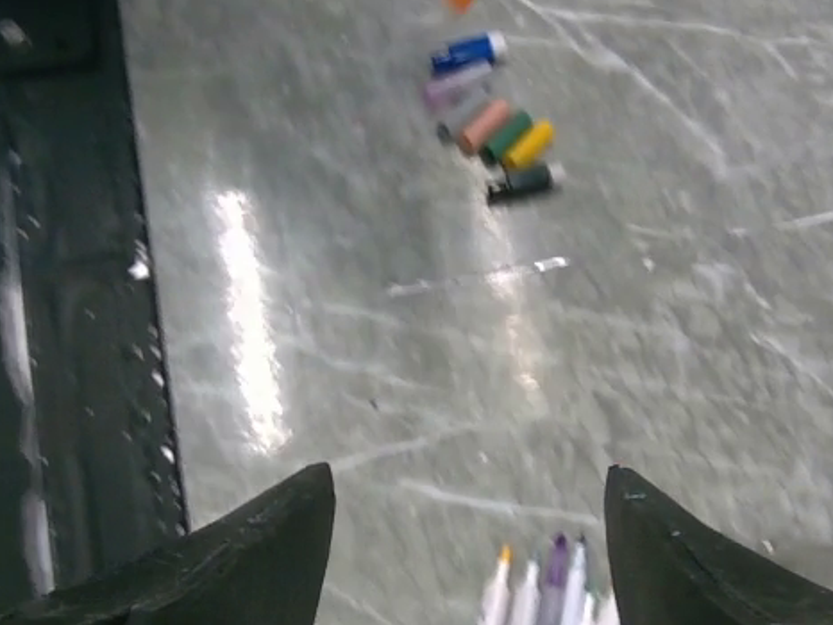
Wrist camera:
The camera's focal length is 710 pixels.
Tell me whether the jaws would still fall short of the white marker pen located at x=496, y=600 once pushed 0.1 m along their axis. No
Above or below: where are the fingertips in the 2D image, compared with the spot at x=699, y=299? The fingertips appear below the spot at x=699, y=299 in the 2D image.
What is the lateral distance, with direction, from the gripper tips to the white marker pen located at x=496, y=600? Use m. Best guess: 0.007 m to the right.
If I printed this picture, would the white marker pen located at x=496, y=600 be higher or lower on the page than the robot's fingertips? In the picture, the white marker pen located at x=496, y=600 appears lower than the robot's fingertips.
